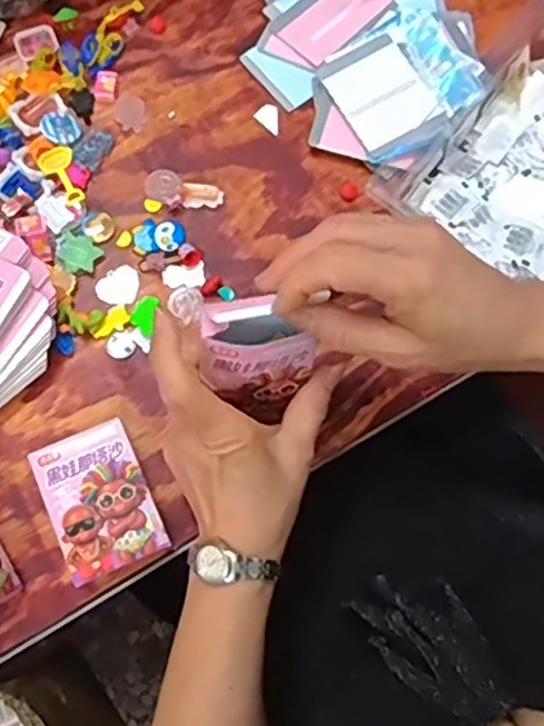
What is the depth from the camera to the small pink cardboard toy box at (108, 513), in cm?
47.7
